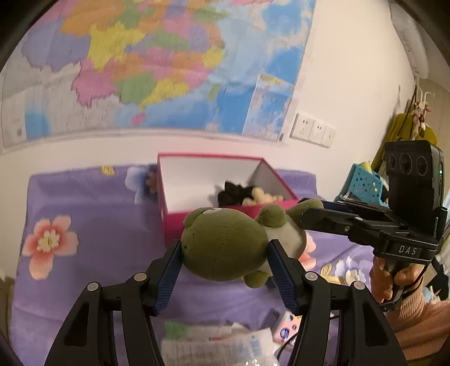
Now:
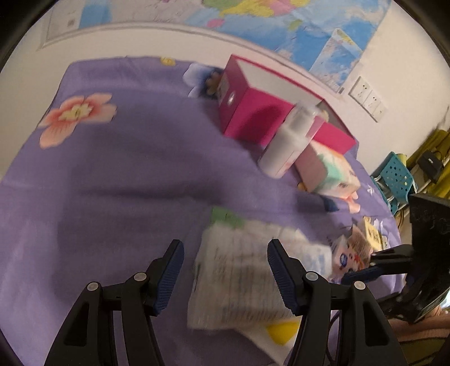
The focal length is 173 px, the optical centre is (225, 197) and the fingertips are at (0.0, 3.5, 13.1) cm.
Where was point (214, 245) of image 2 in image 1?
[165, 353]
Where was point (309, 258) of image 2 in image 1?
[240, 347]
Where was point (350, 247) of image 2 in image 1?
[294, 318]
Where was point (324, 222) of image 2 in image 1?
[265, 305]
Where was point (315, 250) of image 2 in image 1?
[249, 338]
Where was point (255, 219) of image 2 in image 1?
[195, 324]
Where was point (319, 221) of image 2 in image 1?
[260, 305]
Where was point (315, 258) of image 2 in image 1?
[247, 346]
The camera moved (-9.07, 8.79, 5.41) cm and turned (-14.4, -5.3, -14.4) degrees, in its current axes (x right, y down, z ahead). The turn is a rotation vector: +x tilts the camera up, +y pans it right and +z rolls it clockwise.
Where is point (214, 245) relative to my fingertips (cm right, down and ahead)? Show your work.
Same point in image 1: (165, 353)
Lens distortion: too large to triangulate
Depth ≈ 13.6 cm
Right of the camera = (x - centre x) * depth / focal length = (214 - 225) * 13.6 / 173 = -0.9 cm
Down from the camera = (y - centre y) * depth / focal length = (245 - 197) * 13.6 / 173 = 3.8 cm
Offset = (right, down, depth) - fingertips = (-0.9, 3.8, 13.6) - (0.0, 3.5, 13.1) = (-0.9, 0.3, 0.5) cm
Is that point where the fingertips would close? yes
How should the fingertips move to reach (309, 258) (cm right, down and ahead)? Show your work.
Same point in image 1: (240, 347)
Lens distortion: too large to triangulate
Depth ≈ 14.2 cm
Right of the camera ≈ 7.8 cm
Down from the camera ≈ 5.7 cm
Offset = (right, down, depth) - fingertips = (7.8, 5.7, 14.2) - (0.0, 3.5, 13.1) = (7.8, 2.2, 1.1) cm
Is that point where the fingertips would close? no
